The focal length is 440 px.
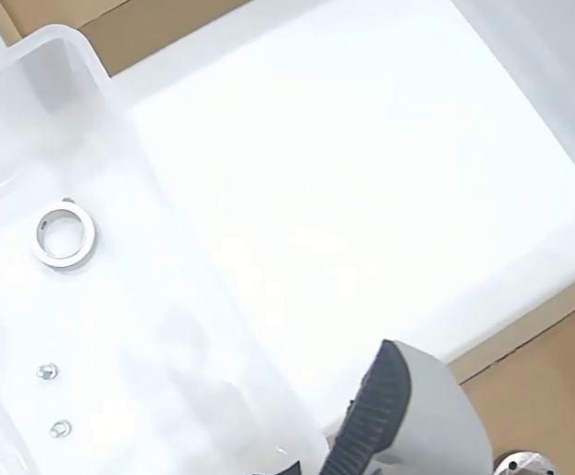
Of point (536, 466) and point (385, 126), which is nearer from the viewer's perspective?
point (536, 466)

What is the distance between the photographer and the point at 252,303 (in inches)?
13.35

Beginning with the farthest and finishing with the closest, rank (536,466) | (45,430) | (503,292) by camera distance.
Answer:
(503,292), (536,466), (45,430)

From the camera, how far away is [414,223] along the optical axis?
1.277 feet

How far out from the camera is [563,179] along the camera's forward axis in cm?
43.0

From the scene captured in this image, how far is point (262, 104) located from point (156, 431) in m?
0.27

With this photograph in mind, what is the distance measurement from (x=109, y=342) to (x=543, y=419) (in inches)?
13.07

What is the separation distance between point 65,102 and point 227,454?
286 millimetres

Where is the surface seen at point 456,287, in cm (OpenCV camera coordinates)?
(12.7, 4.3, 38.1)

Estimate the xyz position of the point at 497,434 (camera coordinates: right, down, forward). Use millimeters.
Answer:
(155, 148, 351)

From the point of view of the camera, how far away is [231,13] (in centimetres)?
40.5

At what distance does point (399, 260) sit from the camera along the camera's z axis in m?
0.38

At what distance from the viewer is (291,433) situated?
244 millimetres

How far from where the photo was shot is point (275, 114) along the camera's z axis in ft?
1.28

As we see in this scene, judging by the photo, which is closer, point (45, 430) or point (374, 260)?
point (45, 430)

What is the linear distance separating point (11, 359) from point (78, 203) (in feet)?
0.43

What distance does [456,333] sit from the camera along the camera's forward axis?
0.37 m
